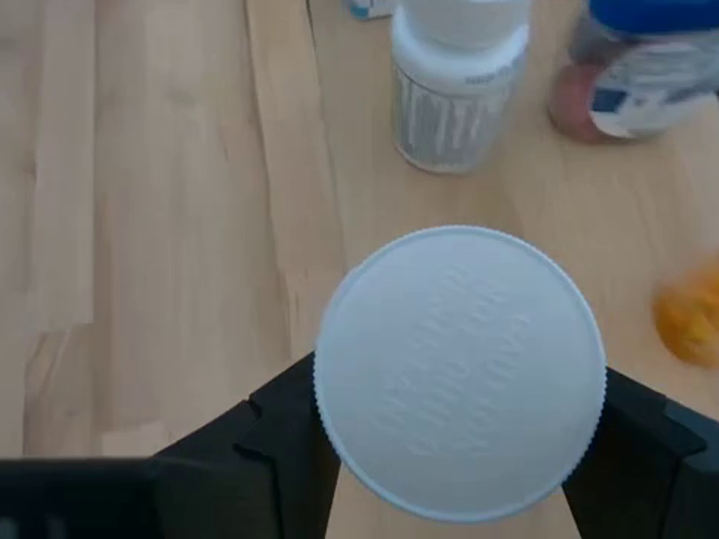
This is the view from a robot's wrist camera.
<question>What's the depth of the surface at (291, 98) in this frame in metres? Number only.</question>
<answer>0.426</answer>
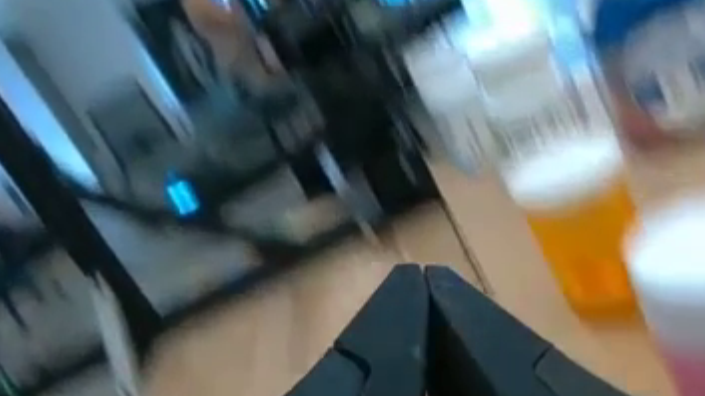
<question>What's the depth of the surface at (618, 81) in this frame in metres? Number only.</question>
<answer>0.333</answer>
